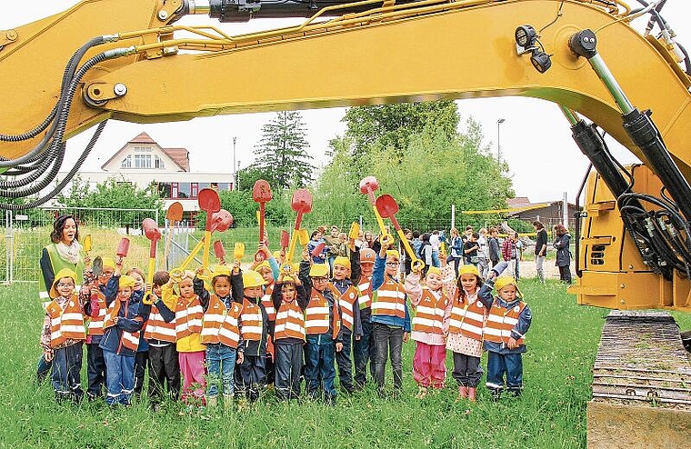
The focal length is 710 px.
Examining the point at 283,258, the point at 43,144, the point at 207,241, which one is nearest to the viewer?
the point at 43,144

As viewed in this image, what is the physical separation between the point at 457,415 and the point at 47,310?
4.07 m

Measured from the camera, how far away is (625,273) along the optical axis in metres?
6.17

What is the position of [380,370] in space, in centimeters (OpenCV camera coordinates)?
(36, 148, 725)

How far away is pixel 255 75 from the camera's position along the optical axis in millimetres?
4668

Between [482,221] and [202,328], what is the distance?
69.9 feet

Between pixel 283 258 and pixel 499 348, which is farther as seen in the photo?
pixel 283 258

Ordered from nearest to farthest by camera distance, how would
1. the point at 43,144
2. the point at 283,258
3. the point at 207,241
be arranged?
the point at 43,144
the point at 207,241
the point at 283,258

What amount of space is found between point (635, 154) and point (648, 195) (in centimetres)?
35

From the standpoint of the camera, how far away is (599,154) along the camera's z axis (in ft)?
19.8

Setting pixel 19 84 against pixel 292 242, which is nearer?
pixel 19 84

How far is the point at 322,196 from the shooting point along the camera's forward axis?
106ft

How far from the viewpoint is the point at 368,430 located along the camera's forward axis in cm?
578

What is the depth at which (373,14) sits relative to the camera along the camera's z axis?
190 inches

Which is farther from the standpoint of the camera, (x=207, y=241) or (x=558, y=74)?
(x=207, y=241)

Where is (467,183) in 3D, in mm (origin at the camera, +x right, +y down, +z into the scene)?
(5157, -1744, 30031)

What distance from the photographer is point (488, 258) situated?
779 inches

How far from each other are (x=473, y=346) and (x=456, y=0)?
3462mm

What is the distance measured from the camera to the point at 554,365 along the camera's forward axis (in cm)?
847

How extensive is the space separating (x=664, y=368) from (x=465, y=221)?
2068 cm

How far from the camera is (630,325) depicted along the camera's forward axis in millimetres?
6488

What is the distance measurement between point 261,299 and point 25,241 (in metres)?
13.2

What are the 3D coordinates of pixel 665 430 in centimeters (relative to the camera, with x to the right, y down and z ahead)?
(187, 120, 416)
